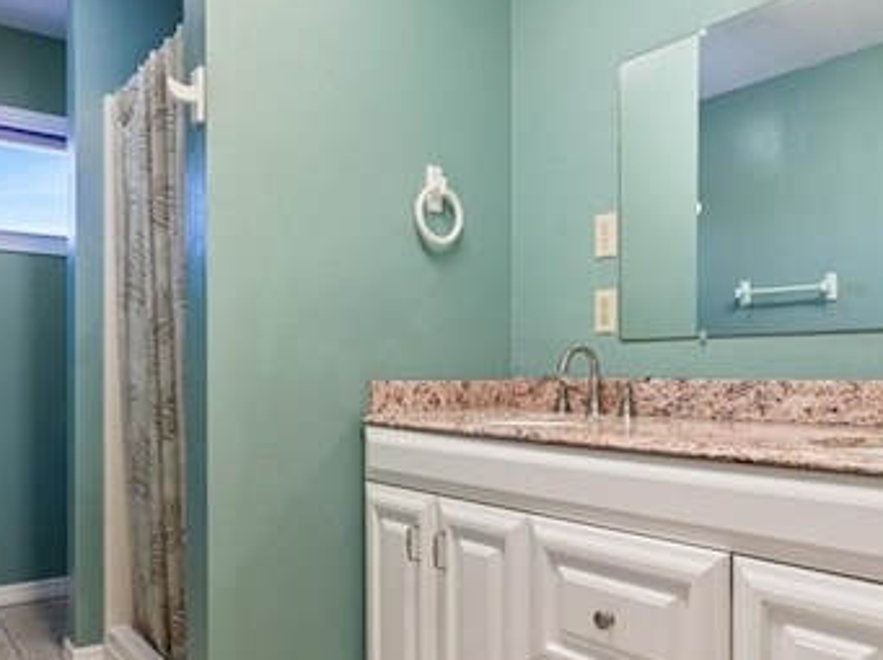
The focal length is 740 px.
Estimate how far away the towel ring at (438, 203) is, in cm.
192.2
